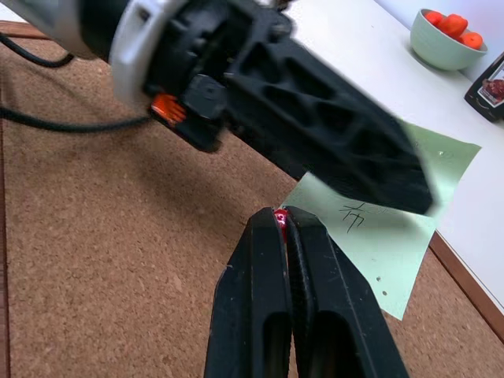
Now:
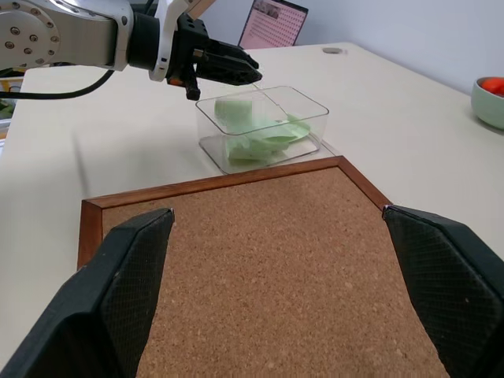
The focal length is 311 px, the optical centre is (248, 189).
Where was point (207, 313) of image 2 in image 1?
[135, 160]
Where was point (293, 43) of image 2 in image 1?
out of view
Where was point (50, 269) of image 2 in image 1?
out of view
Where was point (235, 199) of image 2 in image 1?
hidden
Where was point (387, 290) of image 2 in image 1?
hidden
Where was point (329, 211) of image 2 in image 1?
hidden
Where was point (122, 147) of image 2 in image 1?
out of view
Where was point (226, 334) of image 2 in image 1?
[155, 181]
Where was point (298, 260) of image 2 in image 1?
hidden
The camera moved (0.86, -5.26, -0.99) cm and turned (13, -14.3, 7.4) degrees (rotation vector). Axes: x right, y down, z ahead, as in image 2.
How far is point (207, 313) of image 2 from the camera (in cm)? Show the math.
In image 1: (135, 160)
Lens distortion: small
Corrected for the turn = (135, 160) rotated by (-13, 14.3, -7.4) degrees = (218, 240)
Parallax in y = 240 - 313 = -73 px
Pixels from centre = 240 - 189 = 51 px
Depth = (focal length · move down - pixels from centre · move ahead) / parallax = (311 · (-5.26) - 51 · (-0.99)) / (-73) = (-1635.86 - (-50.49)) / (-73) = -1585.37 / (-73) = 21.7 cm
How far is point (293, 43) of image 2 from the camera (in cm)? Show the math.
In image 1: out of view, so can't triangulate
Depth by eye ≈ 100.8 cm
